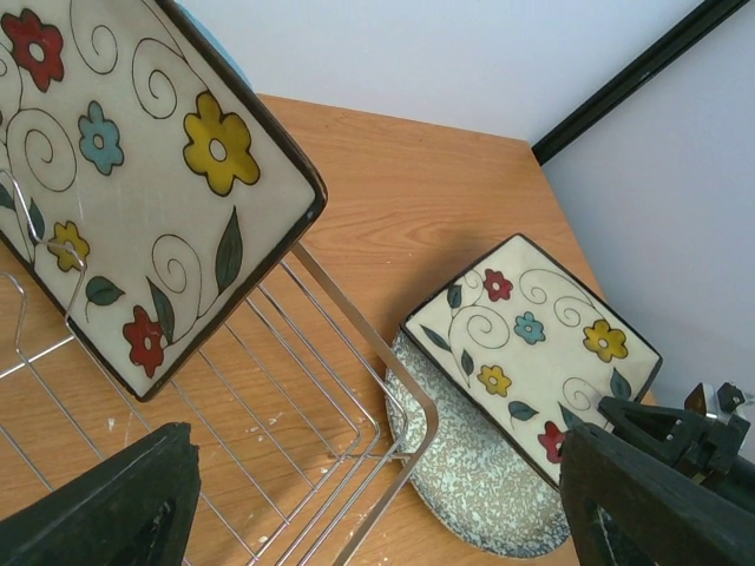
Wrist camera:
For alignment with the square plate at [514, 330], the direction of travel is right.
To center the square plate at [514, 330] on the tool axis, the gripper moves 14.1 centimetres to the right and 17.3 centimetres down.
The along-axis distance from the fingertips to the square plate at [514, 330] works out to 34.6 centimetres.
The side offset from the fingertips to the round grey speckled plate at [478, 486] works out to 9.5 centimetres to the right.
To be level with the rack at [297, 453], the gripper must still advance 21.0 centimetres.
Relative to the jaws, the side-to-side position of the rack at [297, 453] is 6.6 centimetres to the left.
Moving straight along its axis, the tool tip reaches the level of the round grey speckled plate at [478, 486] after 24.6 centimetres.
